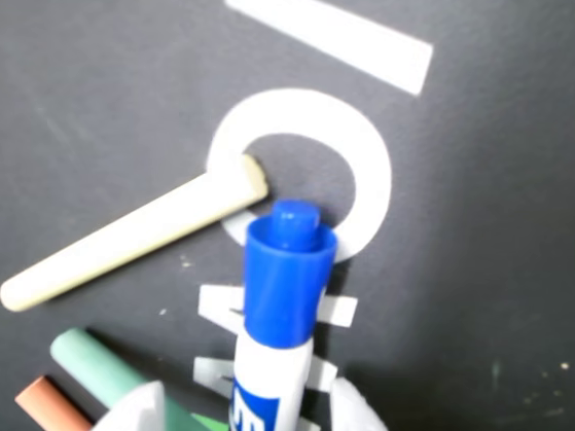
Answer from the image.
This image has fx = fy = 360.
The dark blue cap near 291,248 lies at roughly 6.5 centimetres from the camera.
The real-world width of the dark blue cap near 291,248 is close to 1.6 centimetres.
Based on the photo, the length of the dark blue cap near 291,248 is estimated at 2.9 centimetres.
